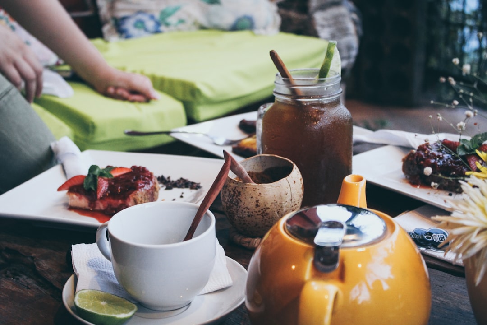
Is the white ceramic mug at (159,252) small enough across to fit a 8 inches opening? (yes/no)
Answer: yes
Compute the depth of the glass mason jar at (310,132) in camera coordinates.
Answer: From the look of it, the glass mason jar at (310,132) is 28.9 inches from the camera.
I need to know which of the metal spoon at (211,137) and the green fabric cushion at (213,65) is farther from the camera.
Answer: From the camera's viewpoint, the farther of the metal spoon at (211,137) and the green fabric cushion at (213,65) is the green fabric cushion.
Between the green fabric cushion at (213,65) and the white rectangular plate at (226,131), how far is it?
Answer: The actual distance between the white rectangular plate at (226,131) and the green fabric cushion at (213,65) is close to 21.4 inches.
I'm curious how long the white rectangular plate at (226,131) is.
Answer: At its longest, the white rectangular plate at (226,131) measures roughly 10.8 inches.
